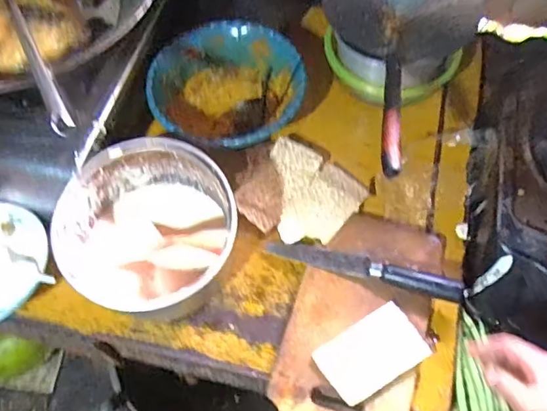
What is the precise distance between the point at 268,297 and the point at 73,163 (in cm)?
28.8

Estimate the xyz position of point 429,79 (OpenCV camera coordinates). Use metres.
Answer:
(0.226, -0.182, 0.755)

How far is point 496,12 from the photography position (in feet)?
2.77

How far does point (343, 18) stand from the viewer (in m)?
0.75

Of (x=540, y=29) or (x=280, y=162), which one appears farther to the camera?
(x=540, y=29)

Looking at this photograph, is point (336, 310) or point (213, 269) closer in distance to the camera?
point (213, 269)

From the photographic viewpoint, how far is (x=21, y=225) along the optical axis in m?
0.68

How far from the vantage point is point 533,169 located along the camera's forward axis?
2.124ft

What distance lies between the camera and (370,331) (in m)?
0.60

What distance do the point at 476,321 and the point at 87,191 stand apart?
19.72 inches

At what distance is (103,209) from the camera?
676mm

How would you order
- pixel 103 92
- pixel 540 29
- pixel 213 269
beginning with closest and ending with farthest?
pixel 213 269, pixel 103 92, pixel 540 29

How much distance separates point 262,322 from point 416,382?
0.19 meters

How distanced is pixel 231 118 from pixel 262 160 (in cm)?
9.0

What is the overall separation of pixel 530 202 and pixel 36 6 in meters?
0.66

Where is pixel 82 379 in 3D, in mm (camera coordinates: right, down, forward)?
(-458, 417, 1256)

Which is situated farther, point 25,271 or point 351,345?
point 25,271

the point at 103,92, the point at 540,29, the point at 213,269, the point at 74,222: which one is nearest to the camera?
the point at 213,269

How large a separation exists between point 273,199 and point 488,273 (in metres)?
0.28

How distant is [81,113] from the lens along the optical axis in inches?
26.23

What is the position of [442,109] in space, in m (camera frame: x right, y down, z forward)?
(0.250, -0.141, 0.773)

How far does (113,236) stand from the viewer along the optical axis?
0.68 metres

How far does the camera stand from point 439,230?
0.68 metres
